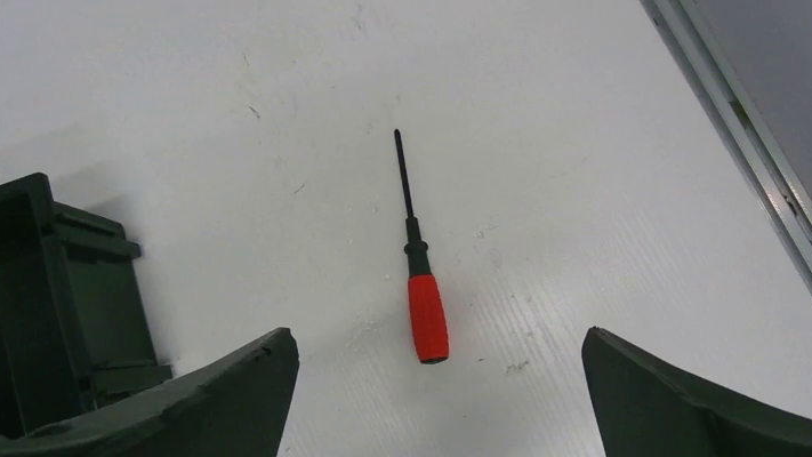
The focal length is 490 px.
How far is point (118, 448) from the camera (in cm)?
6.8
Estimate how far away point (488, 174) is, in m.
0.348
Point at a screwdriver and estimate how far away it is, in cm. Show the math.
Location: (428, 325)
Edge pixels: (398, 130), (434, 362)
Span in pixels = sqrt((434 - 398)^2 + (362 - 130)^2) = 235 px
Real span: about 16.6 cm
Depth = focal length * real span / span in pixels = 490 * 16.6 / 235 = 34.6 cm
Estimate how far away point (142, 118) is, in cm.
36.1
